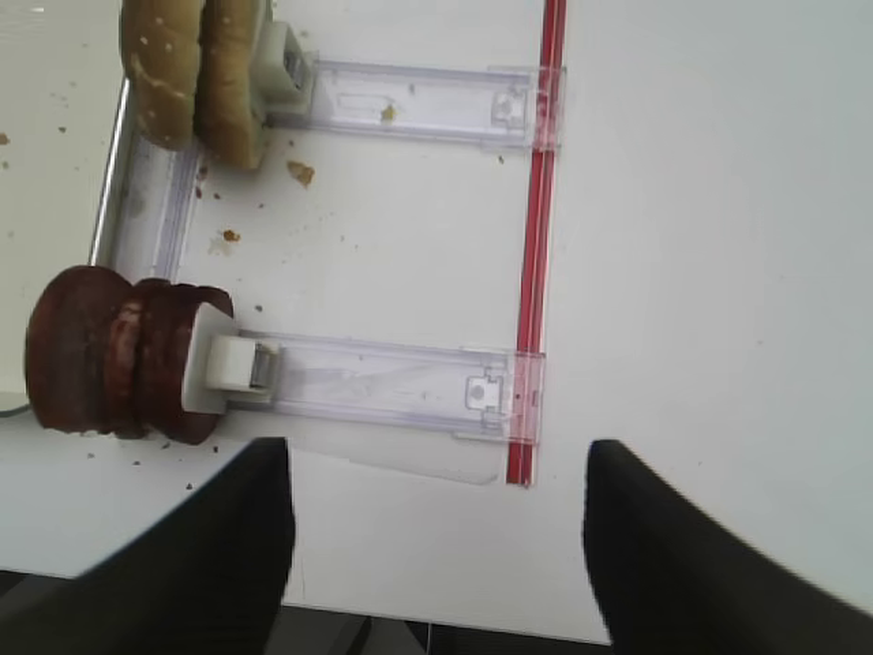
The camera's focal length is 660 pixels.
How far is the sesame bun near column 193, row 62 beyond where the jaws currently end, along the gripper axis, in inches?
Roughly 5.5 inches

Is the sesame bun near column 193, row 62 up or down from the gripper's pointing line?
Up

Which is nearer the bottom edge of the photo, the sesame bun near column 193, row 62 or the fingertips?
The fingertips

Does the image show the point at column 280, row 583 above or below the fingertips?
Below

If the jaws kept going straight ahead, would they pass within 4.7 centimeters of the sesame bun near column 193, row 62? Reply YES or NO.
NO

